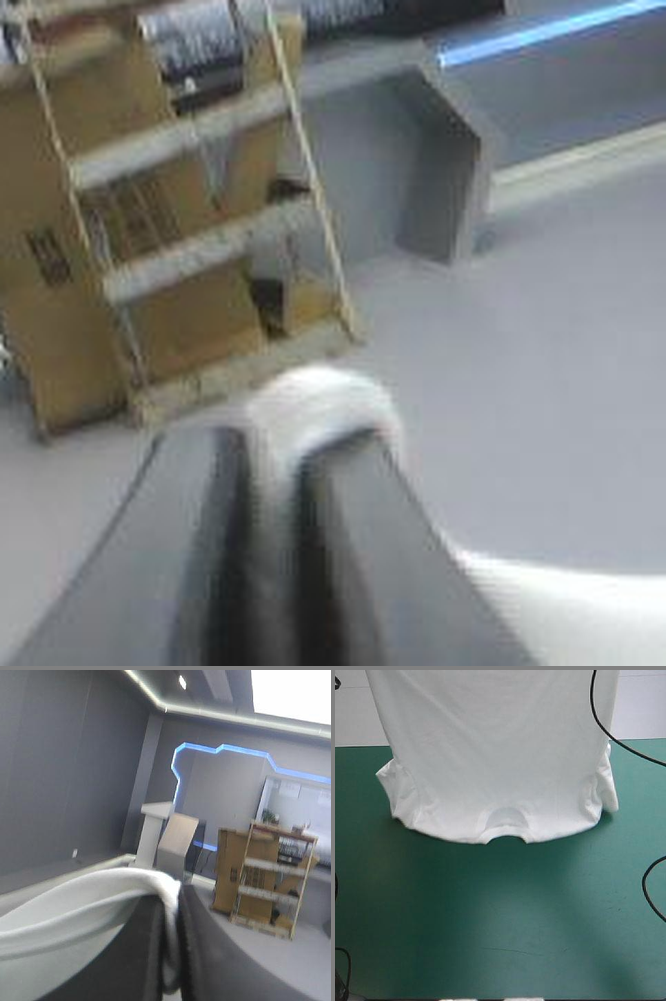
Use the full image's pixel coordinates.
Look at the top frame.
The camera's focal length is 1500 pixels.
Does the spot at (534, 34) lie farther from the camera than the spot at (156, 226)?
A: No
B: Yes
B
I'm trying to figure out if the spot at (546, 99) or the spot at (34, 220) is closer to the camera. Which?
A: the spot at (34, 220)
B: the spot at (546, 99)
A
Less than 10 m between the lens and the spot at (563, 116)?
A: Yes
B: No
A
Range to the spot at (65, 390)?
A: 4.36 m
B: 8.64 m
A
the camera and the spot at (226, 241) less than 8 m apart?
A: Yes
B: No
A
